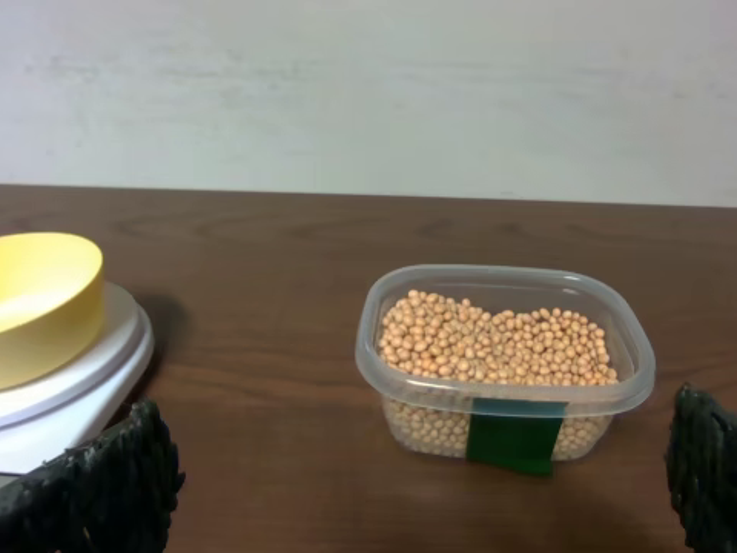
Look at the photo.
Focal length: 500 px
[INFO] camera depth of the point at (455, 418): 26.1 cm.
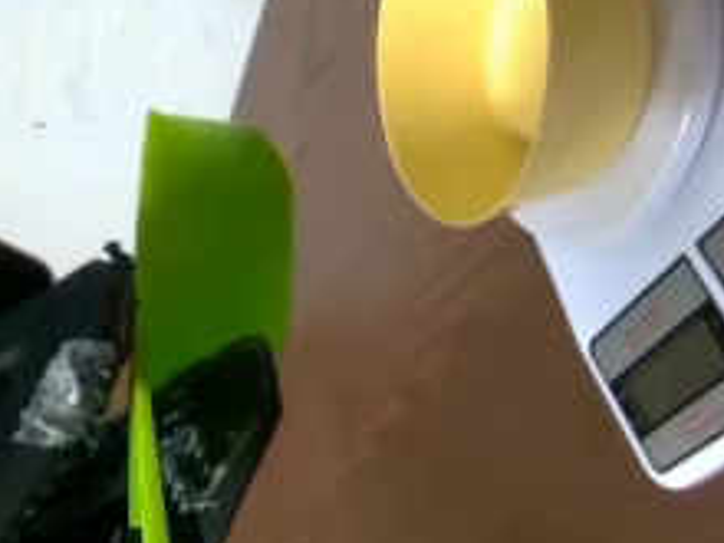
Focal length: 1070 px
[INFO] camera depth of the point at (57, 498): 12.9 cm.
